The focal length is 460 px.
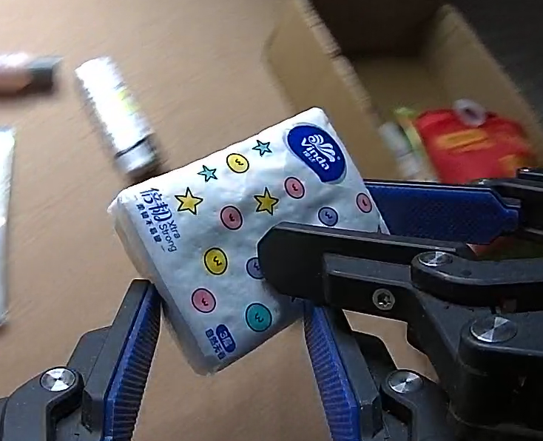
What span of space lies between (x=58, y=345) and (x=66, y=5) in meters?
0.236

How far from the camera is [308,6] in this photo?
28.3cm

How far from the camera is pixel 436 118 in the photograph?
0.971 ft

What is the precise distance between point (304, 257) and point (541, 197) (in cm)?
8.6

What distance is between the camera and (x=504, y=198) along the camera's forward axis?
0.457 feet

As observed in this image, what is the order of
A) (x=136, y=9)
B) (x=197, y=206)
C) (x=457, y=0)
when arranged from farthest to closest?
(x=457, y=0) > (x=136, y=9) > (x=197, y=206)

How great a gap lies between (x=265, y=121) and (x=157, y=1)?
0.428ft

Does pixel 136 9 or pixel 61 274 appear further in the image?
pixel 136 9

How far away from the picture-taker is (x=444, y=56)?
1.161 ft

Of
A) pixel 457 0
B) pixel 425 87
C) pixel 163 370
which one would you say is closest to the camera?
pixel 163 370

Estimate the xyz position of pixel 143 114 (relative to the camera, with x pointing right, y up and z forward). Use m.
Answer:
(-0.077, 0.063, 0.263)

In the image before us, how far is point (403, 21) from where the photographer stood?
1.114 ft

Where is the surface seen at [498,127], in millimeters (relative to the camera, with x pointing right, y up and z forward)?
(165, 62, 295)

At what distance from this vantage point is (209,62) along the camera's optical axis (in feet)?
0.987

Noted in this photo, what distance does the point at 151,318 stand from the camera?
11.3cm

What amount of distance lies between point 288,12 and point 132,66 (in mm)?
109

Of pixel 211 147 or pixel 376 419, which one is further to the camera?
pixel 211 147

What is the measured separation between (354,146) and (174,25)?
0.162 m

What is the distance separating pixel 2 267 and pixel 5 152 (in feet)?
0.219

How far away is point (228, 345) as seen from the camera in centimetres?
11.5

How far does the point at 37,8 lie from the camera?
0.269m

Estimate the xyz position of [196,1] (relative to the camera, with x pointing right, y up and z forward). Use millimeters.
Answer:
(-57, 170, 325)

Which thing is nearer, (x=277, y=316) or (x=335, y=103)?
(x=277, y=316)
